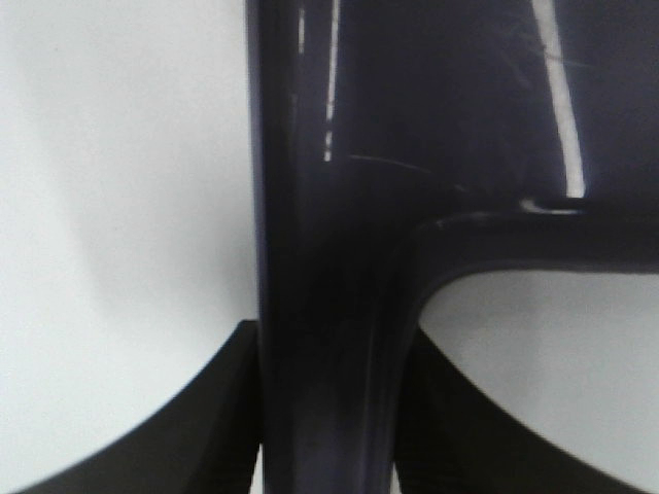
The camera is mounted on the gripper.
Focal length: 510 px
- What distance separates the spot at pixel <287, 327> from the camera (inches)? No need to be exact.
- Roughly 5 in from the viewpoint.
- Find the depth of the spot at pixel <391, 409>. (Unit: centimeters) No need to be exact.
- Estimated at 11 cm.
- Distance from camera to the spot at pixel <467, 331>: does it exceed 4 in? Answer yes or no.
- Yes.
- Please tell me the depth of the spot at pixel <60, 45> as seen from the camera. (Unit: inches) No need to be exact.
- Around 4 in.
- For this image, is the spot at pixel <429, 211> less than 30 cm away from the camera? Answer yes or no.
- Yes.
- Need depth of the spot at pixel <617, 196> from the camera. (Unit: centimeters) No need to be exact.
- It's roughly 11 cm from the lens.
